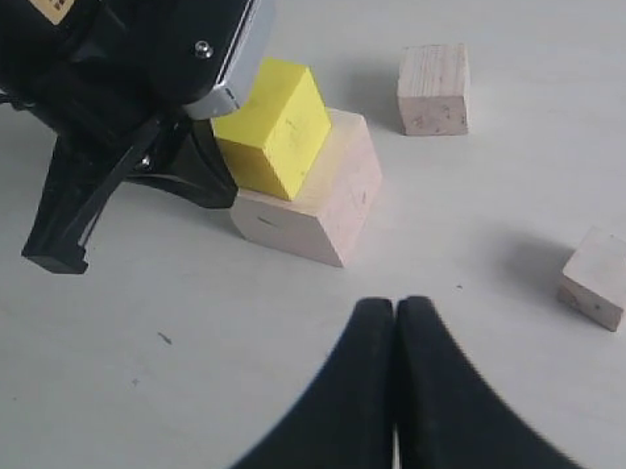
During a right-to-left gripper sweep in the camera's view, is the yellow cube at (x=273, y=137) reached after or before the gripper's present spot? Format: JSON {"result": "after"}
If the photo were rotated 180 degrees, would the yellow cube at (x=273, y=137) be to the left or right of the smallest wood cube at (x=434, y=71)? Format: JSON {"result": "right"}
